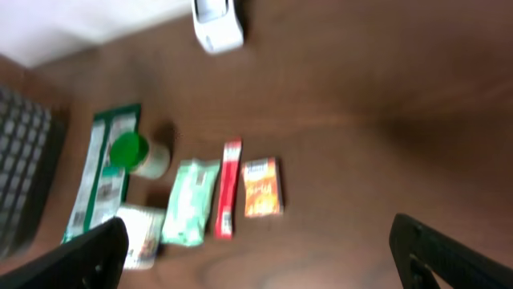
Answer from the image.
For alignment with the red packet at (223, 233), the direction of travel is left.
The gripper's remaining advance to be level with the red packet at (223, 233) is 9 inches.
